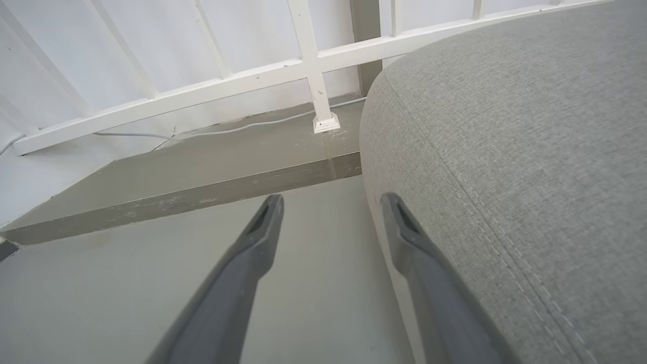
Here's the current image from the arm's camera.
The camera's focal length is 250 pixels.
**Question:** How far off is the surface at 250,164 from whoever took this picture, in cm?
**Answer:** Looks like 63.9 centimetres.

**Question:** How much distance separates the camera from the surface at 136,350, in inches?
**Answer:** 16.8 inches, roughly.

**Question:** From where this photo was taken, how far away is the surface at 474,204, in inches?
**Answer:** Its depth is about 5.4 inches.

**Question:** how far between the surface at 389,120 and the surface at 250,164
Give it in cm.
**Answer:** I'd say 47.2 centimetres.

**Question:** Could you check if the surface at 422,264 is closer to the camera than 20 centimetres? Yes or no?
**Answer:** Yes

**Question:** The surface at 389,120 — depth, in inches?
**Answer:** Roughly 9.5 inches.

